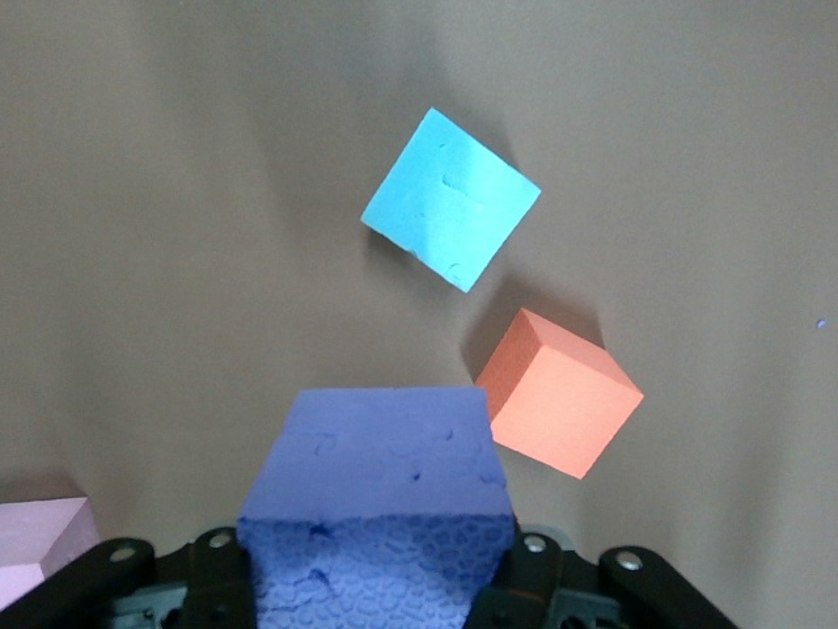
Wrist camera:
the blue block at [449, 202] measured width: 0.060 metres.
